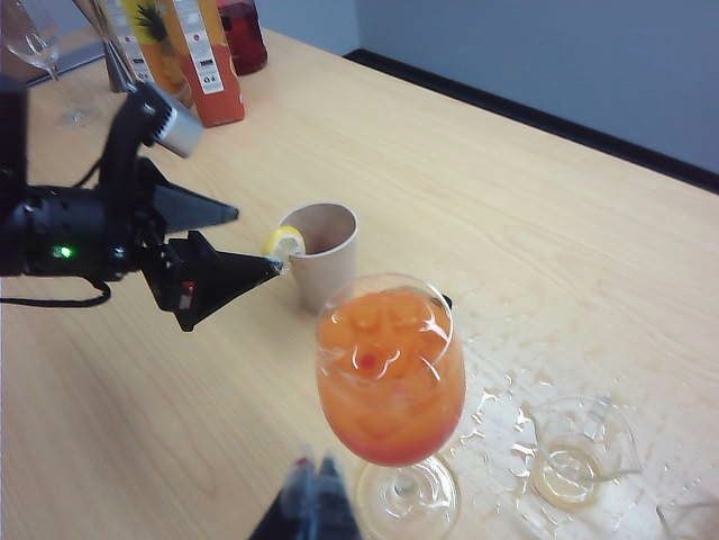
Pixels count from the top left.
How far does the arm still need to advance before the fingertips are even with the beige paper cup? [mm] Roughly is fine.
308
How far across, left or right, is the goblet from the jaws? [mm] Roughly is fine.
18 right
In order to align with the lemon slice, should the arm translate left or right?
left
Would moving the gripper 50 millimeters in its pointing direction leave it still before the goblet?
Yes.
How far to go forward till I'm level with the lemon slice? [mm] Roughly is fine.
316
